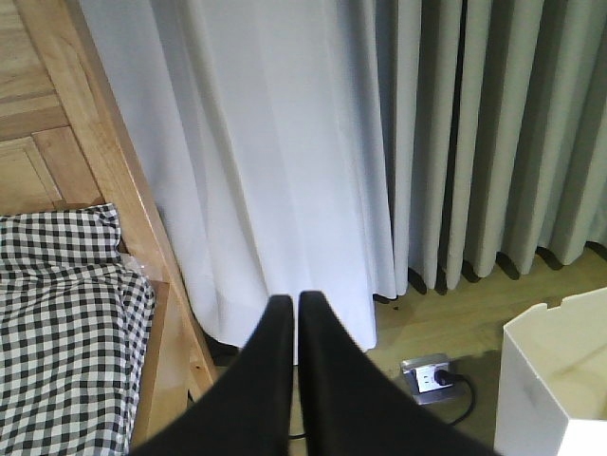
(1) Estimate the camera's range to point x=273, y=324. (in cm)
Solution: 9.9 cm or so.
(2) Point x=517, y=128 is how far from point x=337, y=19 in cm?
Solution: 54.2 cm
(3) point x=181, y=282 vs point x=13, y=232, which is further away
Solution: It's point x=181, y=282.
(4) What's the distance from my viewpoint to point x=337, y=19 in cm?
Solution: 82.3 cm or so.
